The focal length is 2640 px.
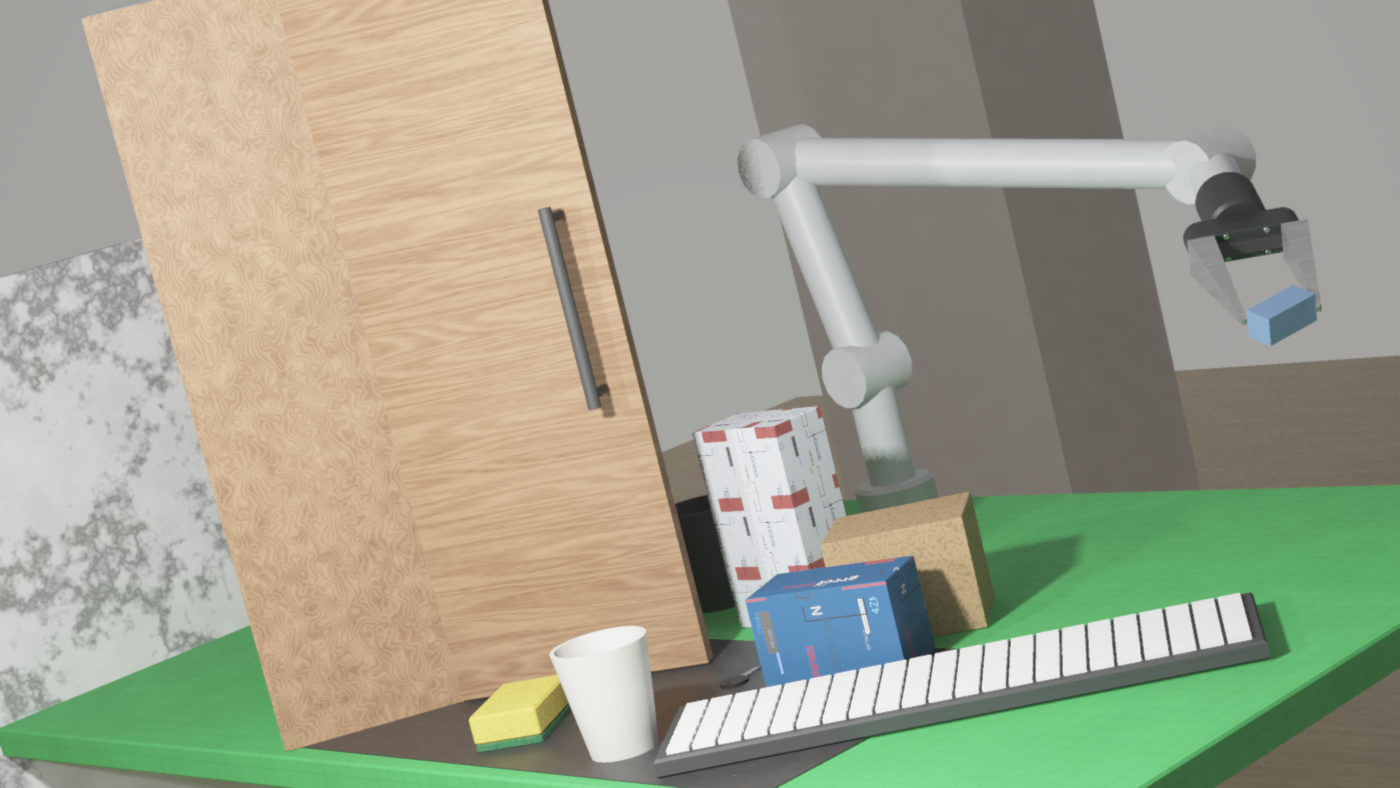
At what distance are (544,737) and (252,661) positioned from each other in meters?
0.633

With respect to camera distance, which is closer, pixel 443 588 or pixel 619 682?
pixel 619 682

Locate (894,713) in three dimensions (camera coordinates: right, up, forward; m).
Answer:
(0.135, -0.222, 1.837)

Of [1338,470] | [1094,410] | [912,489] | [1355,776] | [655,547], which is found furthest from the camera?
[1338,470]

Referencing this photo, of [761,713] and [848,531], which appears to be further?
[848,531]

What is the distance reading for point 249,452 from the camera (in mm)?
2169

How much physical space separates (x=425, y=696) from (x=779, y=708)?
42.4 centimetres

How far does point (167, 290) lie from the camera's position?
214.3 centimetres

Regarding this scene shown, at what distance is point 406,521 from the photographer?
2.198 meters

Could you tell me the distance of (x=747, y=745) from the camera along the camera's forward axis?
72.95 inches

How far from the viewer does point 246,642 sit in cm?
268.2

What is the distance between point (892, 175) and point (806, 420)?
36.4 cm

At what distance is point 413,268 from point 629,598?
32.0 cm

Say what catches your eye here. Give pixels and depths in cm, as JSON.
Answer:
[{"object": "cup", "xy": [610, 691], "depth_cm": 192.1}, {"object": "key", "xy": [738, 679], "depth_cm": 206.6}]

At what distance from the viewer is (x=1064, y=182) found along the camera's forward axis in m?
2.402

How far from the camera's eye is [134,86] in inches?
83.49

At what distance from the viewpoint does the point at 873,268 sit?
16.433 ft

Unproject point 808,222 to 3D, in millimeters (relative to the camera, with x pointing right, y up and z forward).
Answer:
(102, 161, 2483)
